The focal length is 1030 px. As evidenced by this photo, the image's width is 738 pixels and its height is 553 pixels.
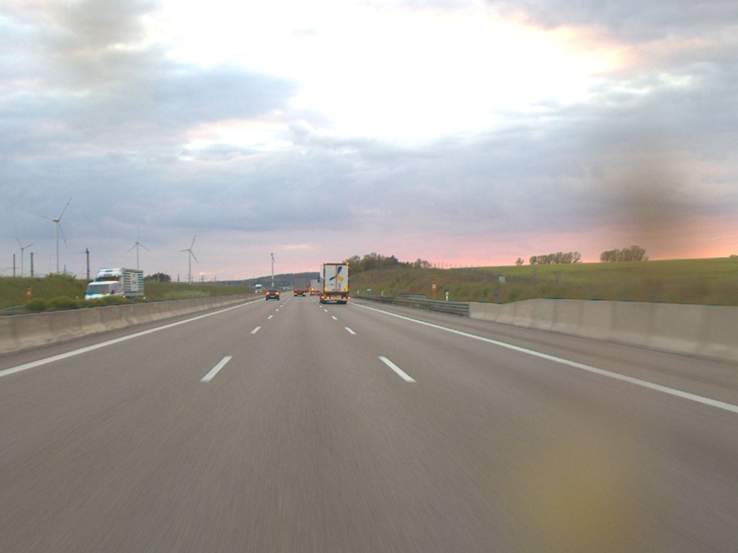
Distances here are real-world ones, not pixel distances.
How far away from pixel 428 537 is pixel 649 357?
690 inches

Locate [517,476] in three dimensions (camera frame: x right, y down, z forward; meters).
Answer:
(1.20, 1.54, 8.38)

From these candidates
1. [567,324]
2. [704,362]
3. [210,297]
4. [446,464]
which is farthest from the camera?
[210,297]

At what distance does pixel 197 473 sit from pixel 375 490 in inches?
58.8

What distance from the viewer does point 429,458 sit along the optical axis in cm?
925

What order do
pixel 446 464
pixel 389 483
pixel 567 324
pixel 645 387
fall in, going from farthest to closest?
pixel 567 324 → pixel 645 387 → pixel 446 464 → pixel 389 483

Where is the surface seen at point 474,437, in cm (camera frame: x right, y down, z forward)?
(107, 156, 1052)

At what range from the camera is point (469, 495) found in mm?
7533

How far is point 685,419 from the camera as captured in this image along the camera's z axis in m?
12.2

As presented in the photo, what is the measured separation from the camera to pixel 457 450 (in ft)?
31.6

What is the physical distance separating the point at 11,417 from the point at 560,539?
24.1ft

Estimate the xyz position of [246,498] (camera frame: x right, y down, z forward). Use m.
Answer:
(-0.87, 1.50, 7.27)

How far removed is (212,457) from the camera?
29.6 ft

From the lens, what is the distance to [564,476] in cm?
840

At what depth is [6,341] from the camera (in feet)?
72.6

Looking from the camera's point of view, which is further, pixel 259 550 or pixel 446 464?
pixel 446 464

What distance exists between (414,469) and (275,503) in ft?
5.99

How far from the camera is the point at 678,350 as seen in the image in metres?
25.5

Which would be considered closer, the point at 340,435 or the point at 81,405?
the point at 340,435

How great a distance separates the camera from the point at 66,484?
771 centimetres

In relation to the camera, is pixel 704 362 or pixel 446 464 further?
pixel 704 362

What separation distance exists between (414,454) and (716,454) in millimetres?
2803

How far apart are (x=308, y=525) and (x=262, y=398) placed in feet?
24.1
